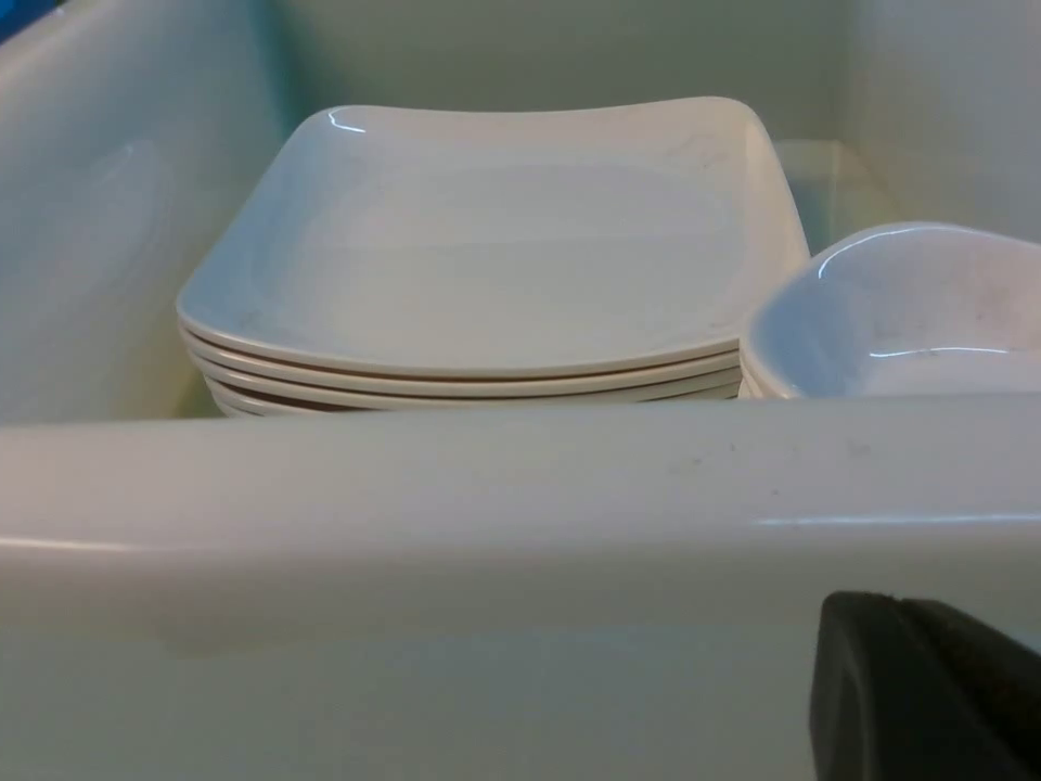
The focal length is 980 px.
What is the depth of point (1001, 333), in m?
0.271
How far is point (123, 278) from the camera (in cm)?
35.8
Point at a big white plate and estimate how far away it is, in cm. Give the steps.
Pixel: (564, 242)
Opposite edges: (214, 247), (802, 233)
Size in the image = sqrt((802 - 214)^2 + (247 - 233)^2) = 588 px
True size ≈ 23.0 cm
Depth = focal length * true size / size in the image = 980 * 23.0 / 588 = 38.3 cm
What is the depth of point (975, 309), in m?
0.275
